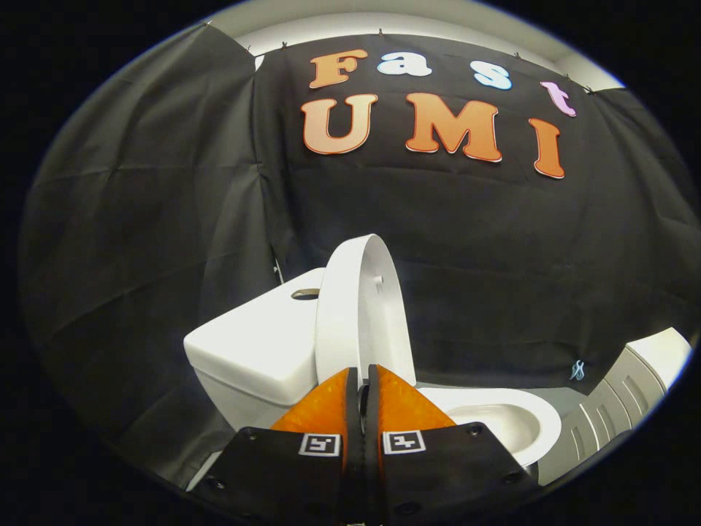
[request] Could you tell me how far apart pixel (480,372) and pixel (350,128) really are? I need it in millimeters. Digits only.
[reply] 1476
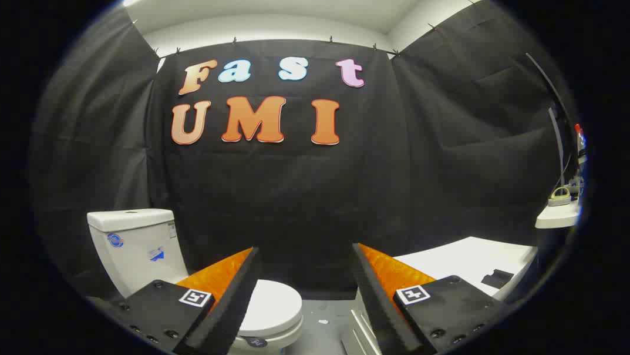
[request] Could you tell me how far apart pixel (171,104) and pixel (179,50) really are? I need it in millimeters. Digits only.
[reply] 848
